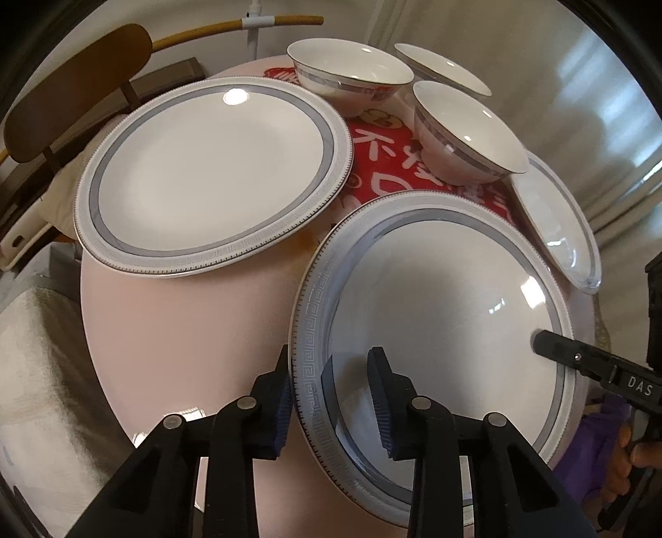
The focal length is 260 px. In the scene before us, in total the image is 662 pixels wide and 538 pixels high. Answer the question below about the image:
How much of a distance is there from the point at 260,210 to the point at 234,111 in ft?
0.404

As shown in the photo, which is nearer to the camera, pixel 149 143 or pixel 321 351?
pixel 321 351

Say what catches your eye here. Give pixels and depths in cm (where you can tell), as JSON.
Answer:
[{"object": "red mat", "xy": [393, 166], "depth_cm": 19.4}, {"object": "large grey-banded plate", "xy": [211, 178], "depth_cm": 15.2}, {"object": "small plate", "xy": [555, 224]}]

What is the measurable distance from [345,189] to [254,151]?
0.075 m

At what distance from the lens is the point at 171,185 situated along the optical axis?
14.5cm

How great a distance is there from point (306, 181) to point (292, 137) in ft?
0.179

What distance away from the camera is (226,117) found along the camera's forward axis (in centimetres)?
17.7

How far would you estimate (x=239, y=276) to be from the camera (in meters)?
0.135

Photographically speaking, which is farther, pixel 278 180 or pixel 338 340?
pixel 278 180

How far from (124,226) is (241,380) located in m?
0.125

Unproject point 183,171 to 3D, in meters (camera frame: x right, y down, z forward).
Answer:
(-0.107, -0.085, 0.151)

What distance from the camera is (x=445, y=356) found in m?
0.134

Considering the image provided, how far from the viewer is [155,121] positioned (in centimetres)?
15.5

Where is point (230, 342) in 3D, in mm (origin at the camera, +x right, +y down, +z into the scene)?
(-51, 27, 122)

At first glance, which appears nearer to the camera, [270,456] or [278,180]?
[270,456]

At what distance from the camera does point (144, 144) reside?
0.149m

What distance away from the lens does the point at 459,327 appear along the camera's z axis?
0.462ft

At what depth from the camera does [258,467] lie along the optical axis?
10.3 centimetres
